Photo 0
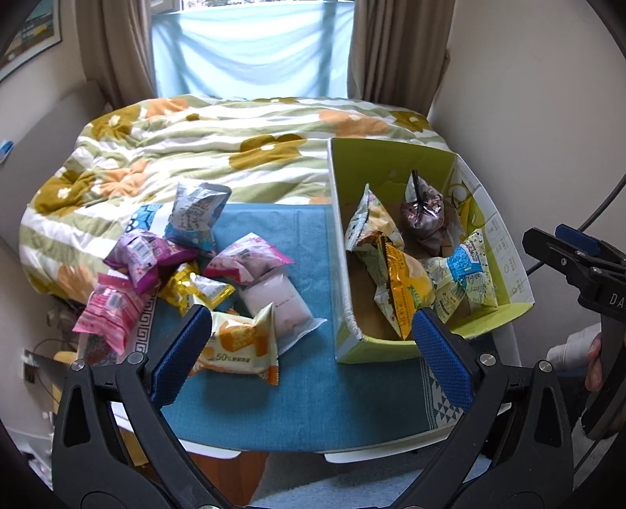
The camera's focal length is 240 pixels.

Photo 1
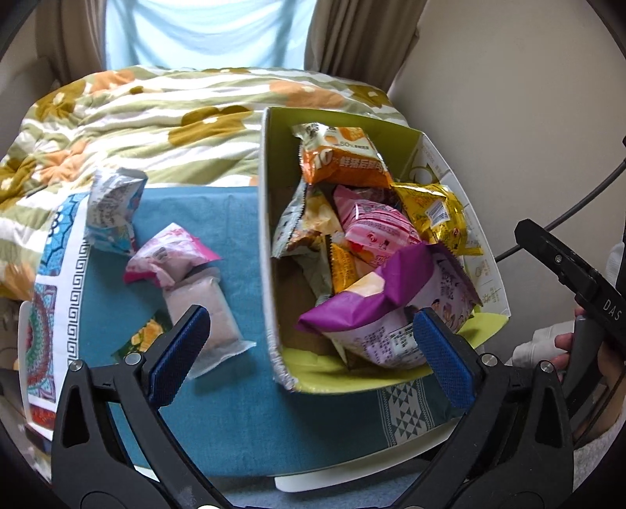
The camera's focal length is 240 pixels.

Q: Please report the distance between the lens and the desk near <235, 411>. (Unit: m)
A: About 0.201 meters
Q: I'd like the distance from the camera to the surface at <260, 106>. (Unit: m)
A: About 0.731 meters
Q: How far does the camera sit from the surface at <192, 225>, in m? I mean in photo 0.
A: About 0.320 meters
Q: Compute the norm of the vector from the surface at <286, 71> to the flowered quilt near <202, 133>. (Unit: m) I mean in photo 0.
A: About 0.719 meters
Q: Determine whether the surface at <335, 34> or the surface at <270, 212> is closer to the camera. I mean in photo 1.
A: The surface at <270, 212>
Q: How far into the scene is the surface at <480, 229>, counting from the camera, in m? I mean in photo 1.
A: About 0.241 meters
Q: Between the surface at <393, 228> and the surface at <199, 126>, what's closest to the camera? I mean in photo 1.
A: The surface at <393, 228>
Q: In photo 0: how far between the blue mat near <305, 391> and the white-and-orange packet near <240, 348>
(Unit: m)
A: About 0.099 meters
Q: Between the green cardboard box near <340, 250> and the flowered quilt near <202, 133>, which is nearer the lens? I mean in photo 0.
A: The green cardboard box
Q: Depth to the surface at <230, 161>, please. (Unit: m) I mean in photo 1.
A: About 0.578 meters
